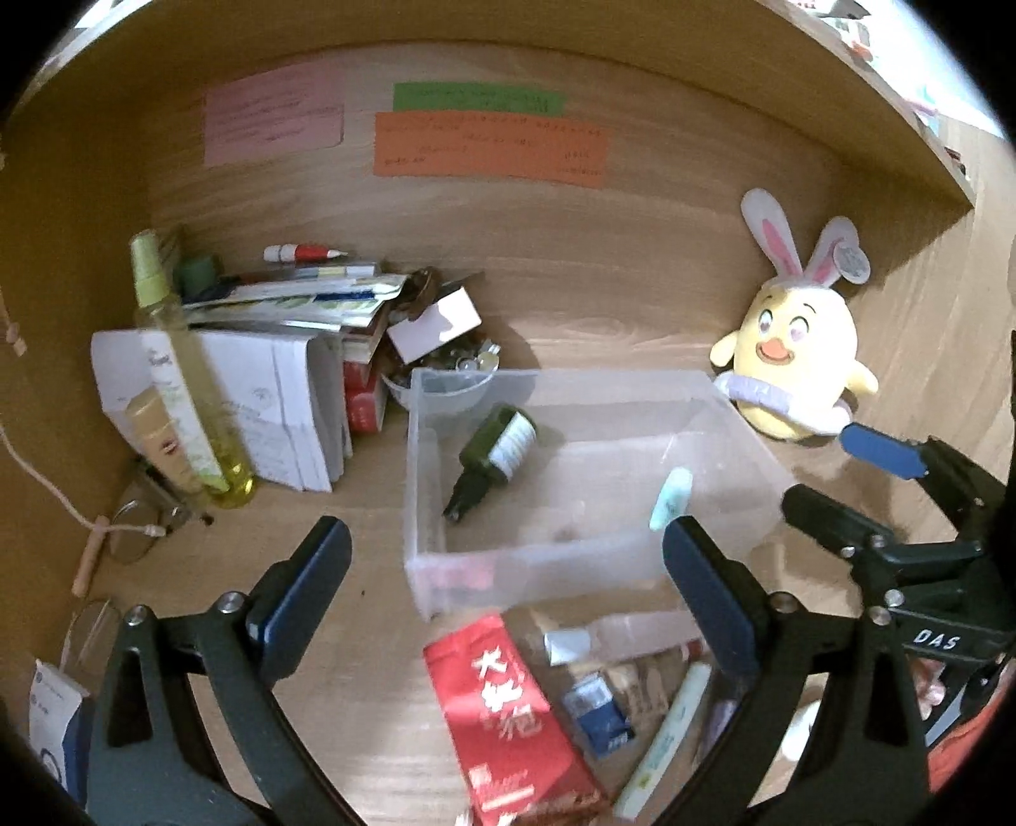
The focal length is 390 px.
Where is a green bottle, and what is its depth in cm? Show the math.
Location: (493, 448)
Endpoints: (448, 520), (523, 411)
Apparent span = √((523 - 448)² + (520 - 411)²) = 132 px
Physical span ≈ 9.5 cm
Depth = focal length × physical span / apparent span = 390 × 9.5 / 132 = 28.1 cm
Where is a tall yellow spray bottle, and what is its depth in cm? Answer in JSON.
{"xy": [185, 382], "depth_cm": 18.8}
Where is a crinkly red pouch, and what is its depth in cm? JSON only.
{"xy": [508, 712], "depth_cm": 15.4}
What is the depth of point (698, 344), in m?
0.443
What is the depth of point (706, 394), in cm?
32.3
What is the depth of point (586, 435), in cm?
35.4
